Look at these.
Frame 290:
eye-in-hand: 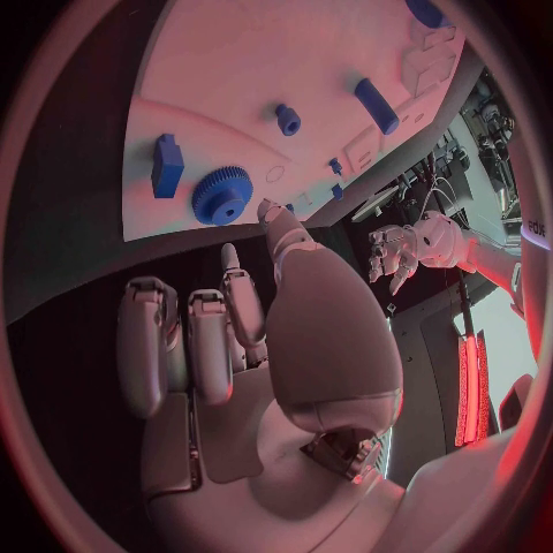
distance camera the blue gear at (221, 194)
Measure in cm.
12.8 centimeters.
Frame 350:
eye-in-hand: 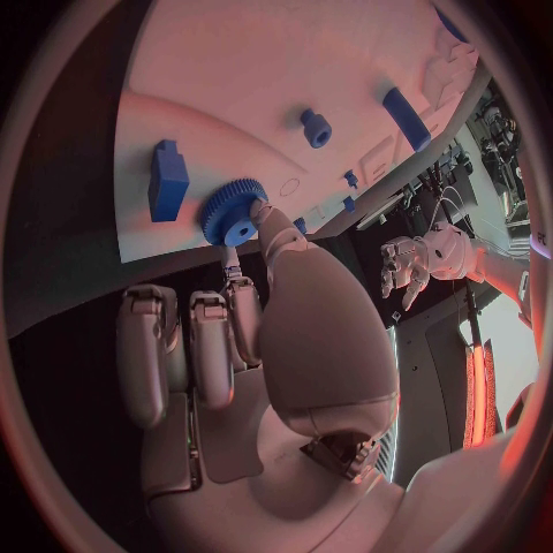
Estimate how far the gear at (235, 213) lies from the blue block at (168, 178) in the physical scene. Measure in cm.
6.7 centimeters.
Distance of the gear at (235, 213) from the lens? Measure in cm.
11.5 centimeters.
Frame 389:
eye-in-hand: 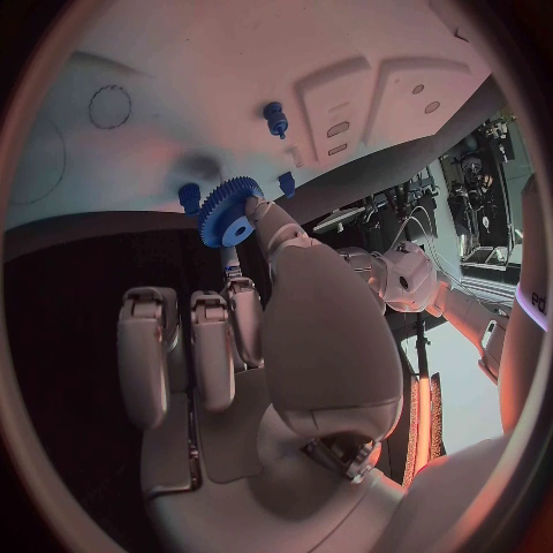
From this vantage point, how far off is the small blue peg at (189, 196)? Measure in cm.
13.2 centimeters.
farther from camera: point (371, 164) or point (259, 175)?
Point (371, 164).
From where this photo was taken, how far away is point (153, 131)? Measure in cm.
6.2 centimeters.
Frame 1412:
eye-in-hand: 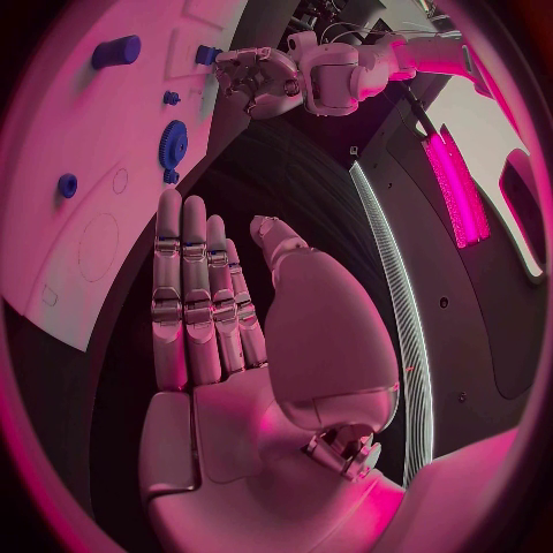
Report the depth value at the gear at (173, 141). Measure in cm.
16.5 centimeters.
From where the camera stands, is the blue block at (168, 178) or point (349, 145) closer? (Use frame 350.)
The blue block at (168, 178).
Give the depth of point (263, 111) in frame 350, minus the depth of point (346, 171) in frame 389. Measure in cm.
-18.7 centimeters.
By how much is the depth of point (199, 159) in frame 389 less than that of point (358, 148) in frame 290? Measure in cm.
6.4 centimeters.
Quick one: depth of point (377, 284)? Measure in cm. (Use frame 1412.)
117.7 centimeters.
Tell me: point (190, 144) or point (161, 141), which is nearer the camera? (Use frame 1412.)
Point (161, 141).
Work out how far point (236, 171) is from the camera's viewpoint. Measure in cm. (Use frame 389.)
14.7 centimeters.
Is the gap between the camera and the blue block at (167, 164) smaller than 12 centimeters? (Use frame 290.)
Yes.
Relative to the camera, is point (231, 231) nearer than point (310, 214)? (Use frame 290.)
Yes.
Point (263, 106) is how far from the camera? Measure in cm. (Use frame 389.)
8.3 centimeters.
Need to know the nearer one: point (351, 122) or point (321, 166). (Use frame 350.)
Point (351, 122).
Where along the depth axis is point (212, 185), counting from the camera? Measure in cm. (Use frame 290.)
11.6 centimeters.
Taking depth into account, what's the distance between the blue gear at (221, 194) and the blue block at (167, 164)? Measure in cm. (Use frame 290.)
6.7 centimeters.
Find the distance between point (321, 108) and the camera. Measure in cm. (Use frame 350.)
7.2 centimeters.
